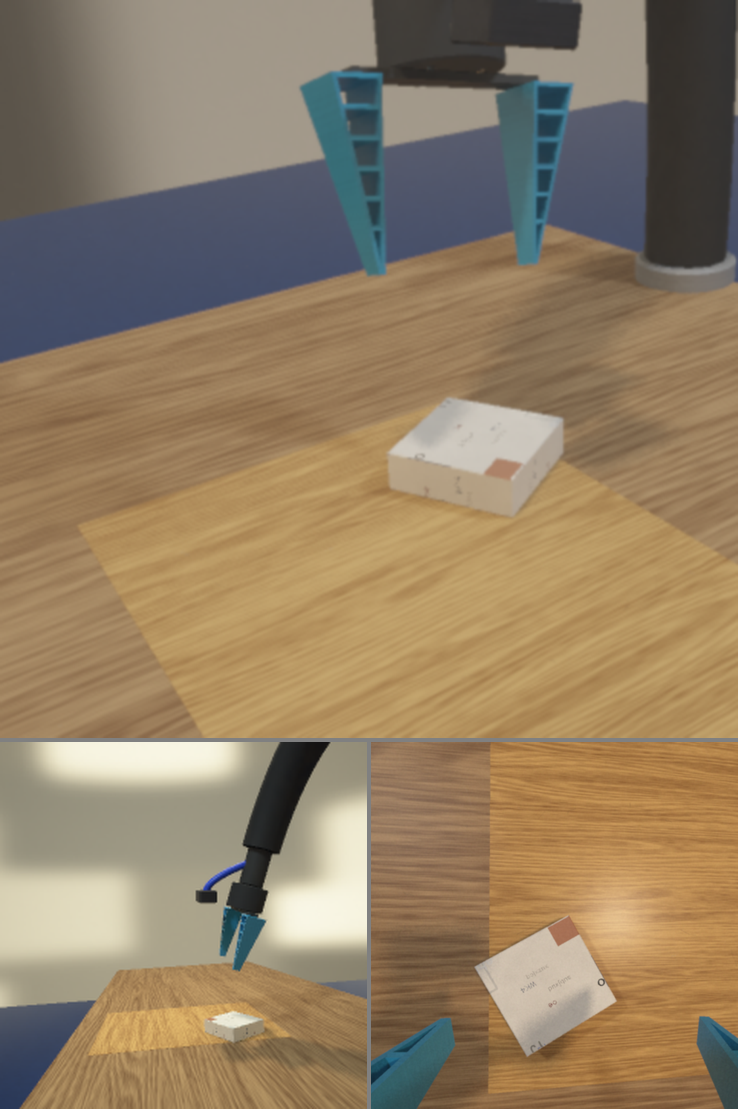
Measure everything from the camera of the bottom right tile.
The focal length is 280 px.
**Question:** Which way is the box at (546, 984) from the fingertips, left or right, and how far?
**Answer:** Left 3.2 centimetres.

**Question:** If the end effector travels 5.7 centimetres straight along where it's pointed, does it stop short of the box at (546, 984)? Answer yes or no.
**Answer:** Yes.

